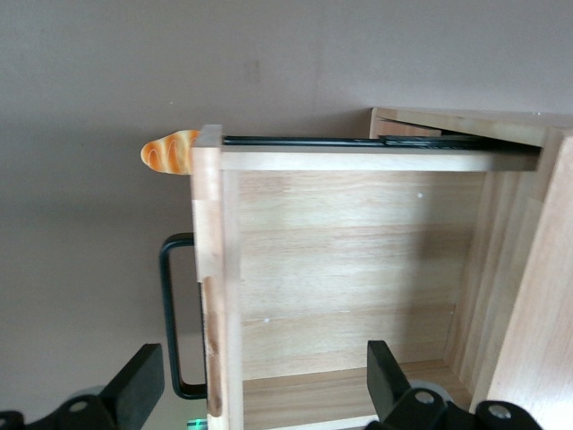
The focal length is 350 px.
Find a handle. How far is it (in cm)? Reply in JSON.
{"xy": [188, 391], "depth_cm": 32.4}
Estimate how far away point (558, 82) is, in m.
0.57
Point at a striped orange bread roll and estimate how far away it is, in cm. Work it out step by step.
Location: (167, 154)
Edge pixels: (165, 172), (171, 134)
Span in the image = √((171 - 165)² + (172 - 134)²) = 38 px
Real span ≈ 5.2 cm
Distance from the camera = focal length · real span / span in the image = 350 · 5.2 / 38 = 47.9 cm
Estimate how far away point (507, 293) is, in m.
0.28
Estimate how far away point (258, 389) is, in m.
0.39
